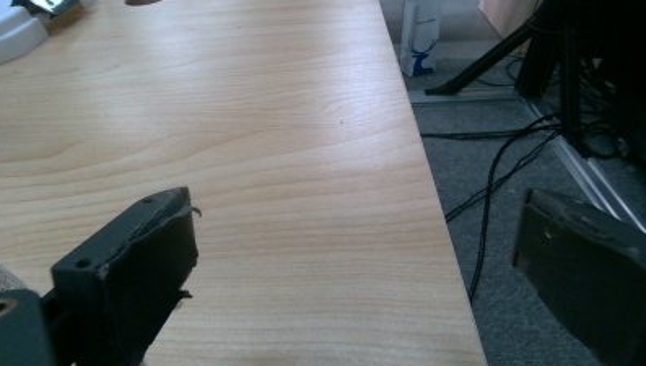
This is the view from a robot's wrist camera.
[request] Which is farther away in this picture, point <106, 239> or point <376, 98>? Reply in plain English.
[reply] The farther one is point <376, 98>.
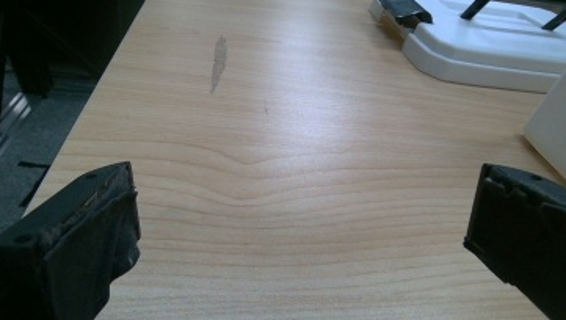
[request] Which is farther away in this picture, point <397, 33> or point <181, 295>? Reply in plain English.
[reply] The farther one is point <397, 33>.
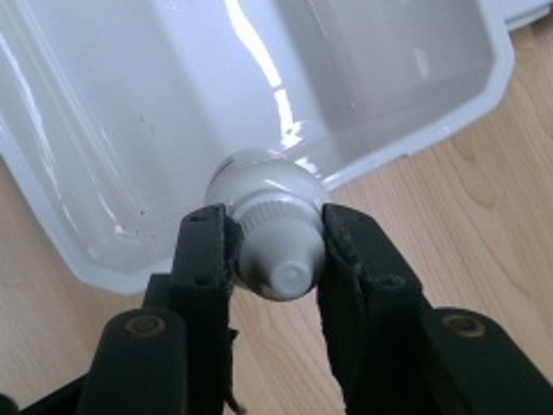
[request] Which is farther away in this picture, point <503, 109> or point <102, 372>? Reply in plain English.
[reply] The farther one is point <503, 109>.
